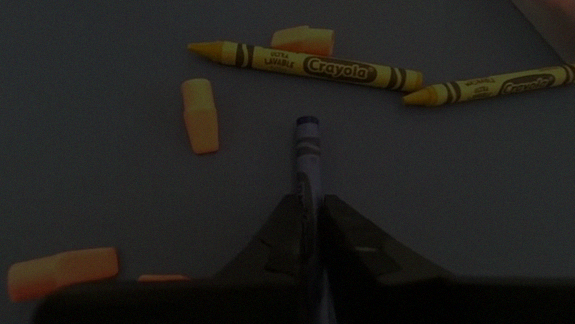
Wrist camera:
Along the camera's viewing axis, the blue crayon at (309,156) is 4.1 inches out.
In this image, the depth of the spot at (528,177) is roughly 4.7 inches.
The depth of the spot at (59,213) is 3.6 inches.
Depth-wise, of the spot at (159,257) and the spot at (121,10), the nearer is the spot at (159,257).
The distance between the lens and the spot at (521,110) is 5.1 inches.
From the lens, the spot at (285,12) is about 5.1 inches away.
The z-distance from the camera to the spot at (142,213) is 3.7 inches.
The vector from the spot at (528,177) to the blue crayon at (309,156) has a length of 3.2 inches.
